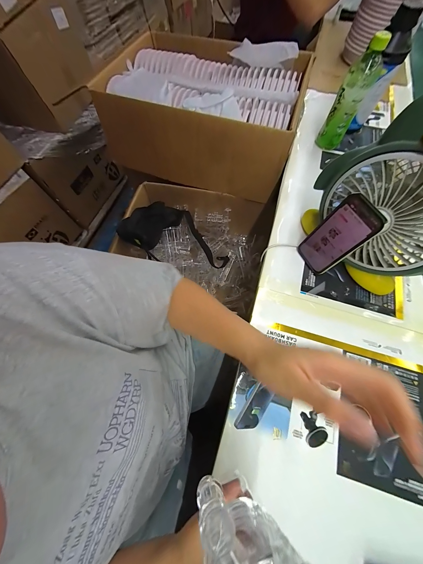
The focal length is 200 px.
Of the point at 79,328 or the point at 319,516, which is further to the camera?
the point at 319,516

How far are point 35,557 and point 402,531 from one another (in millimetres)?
436

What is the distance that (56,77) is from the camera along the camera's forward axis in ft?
3.63

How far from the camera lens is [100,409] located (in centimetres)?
20.2

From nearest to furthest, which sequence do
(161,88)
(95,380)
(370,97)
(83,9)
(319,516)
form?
(95,380) < (319,516) < (370,97) < (161,88) < (83,9)

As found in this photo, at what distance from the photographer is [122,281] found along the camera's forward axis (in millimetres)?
249

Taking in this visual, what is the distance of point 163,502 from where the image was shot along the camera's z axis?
400 mm

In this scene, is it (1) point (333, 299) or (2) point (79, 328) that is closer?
(2) point (79, 328)

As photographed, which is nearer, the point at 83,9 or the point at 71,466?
the point at 71,466

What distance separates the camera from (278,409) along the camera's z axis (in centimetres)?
33.2

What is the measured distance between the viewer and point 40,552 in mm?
169

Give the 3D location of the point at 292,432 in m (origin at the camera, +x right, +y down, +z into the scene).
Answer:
(0.129, 0.238, 0.319)

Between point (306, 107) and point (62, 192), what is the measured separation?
114.3cm

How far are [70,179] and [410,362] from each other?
145.2 cm

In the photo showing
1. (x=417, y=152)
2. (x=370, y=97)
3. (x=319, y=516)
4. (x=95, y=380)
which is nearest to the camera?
(x=95, y=380)

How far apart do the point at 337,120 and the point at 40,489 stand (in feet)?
2.61

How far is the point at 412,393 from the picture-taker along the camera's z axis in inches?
13.51

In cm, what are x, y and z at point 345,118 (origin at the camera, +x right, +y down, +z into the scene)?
(32.4, -39.6, 48.5)

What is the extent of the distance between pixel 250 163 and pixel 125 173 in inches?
43.58

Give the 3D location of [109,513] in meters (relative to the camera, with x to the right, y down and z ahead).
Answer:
(-0.110, 0.251, 0.217)

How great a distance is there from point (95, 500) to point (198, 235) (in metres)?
0.69

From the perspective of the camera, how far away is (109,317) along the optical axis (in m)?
0.21

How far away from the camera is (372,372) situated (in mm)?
155
